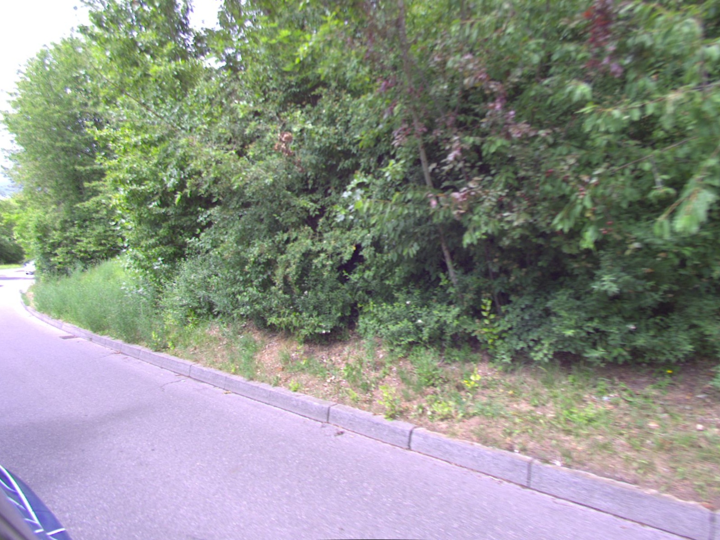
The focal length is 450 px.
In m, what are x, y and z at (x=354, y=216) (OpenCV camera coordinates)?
(-0.07, -0.65, 5.57)

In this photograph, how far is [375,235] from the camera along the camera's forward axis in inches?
201

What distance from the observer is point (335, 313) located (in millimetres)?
5799

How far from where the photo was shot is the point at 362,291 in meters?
5.98

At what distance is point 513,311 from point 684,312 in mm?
1413

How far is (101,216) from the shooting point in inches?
910

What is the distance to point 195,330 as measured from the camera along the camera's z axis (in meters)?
8.05

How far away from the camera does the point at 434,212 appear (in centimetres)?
420

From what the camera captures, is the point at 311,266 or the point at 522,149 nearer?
the point at 522,149

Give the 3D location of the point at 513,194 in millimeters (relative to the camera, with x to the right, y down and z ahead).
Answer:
(1245, -592, 3591)

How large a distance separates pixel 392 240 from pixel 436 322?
1.19 metres

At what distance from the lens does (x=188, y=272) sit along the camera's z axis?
8251 millimetres

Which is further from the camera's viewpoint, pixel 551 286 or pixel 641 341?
pixel 551 286

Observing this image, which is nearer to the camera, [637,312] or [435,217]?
[637,312]

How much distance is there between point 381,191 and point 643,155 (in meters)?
2.36

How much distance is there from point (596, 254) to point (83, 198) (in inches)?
1005

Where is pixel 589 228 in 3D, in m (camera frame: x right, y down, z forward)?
(1.81, -0.32, 3.48)

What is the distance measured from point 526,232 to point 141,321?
763 cm

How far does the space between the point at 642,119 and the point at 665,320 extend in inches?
76.9

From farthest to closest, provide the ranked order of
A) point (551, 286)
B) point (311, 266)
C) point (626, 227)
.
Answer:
point (311, 266)
point (551, 286)
point (626, 227)

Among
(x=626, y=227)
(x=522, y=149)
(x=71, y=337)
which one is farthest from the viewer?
(x=71, y=337)

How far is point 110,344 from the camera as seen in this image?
30.0 ft

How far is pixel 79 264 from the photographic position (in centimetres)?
2304
